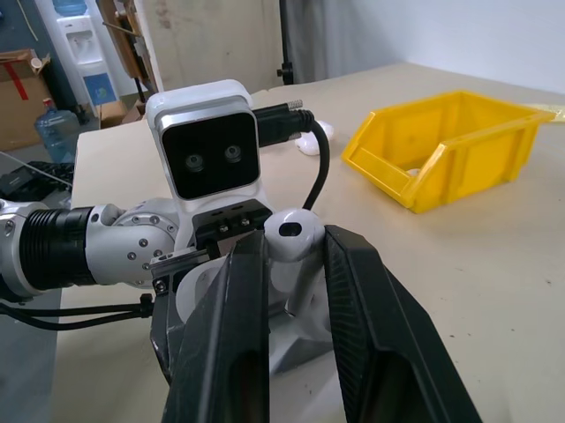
Which one is more in the foreground, the surface at (x=331, y=20) or the earbud at (x=294, y=235)?

the earbud at (x=294, y=235)

Report the point-to-point distance between the earbud at (x=294, y=235) and the surface at (x=199, y=124).

8.0 cm

Report the depth value at the surface at (x=285, y=278).

10.6 cm

